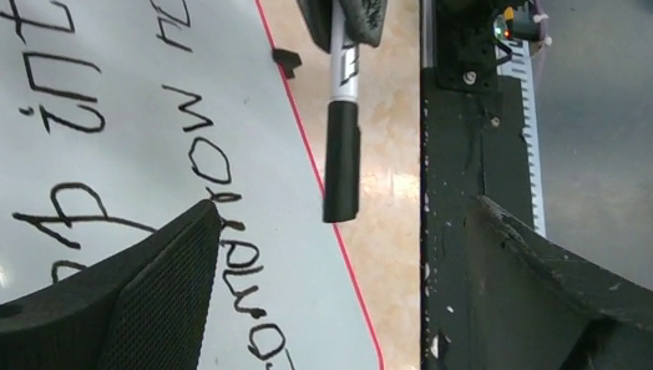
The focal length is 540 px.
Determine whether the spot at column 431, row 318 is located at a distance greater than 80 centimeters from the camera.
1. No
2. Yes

1. No

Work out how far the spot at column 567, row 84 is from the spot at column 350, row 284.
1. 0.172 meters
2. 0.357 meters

2. 0.357 meters

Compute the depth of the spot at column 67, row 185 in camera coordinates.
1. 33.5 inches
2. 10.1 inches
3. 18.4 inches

2. 10.1 inches

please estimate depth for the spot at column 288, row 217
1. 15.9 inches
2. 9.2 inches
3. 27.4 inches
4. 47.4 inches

1. 15.9 inches

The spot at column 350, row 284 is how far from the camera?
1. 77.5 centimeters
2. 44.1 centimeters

2. 44.1 centimeters

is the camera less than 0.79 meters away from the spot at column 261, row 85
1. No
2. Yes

2. Yes

